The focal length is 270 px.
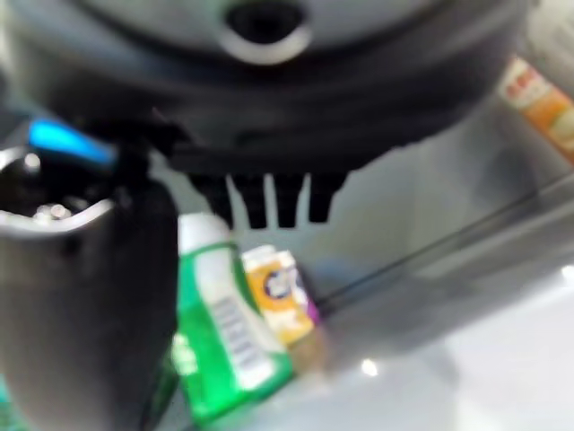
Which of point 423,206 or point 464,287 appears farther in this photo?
point 423,206

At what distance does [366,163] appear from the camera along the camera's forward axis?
72 mm

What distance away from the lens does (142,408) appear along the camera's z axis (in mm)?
81

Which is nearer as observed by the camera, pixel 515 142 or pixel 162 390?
pixel 162 390

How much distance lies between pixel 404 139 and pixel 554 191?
1.007ft

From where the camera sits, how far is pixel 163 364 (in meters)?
0.084

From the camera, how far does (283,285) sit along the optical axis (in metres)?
0.248

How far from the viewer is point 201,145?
0.211ft

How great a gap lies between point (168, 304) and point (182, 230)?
0.072 m

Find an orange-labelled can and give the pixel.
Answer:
(279, 291)

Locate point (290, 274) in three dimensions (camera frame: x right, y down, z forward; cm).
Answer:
(0.4, 4.7, 25.6)

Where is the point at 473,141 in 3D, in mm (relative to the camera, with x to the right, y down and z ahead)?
(206, -92, 297)

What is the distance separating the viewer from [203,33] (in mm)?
46

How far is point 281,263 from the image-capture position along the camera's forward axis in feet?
0.837

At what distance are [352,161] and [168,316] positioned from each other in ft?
0.224

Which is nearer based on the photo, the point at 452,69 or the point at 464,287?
the point at 452,69

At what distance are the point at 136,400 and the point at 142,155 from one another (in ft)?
0.227

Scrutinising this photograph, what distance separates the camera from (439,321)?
2.77 inches
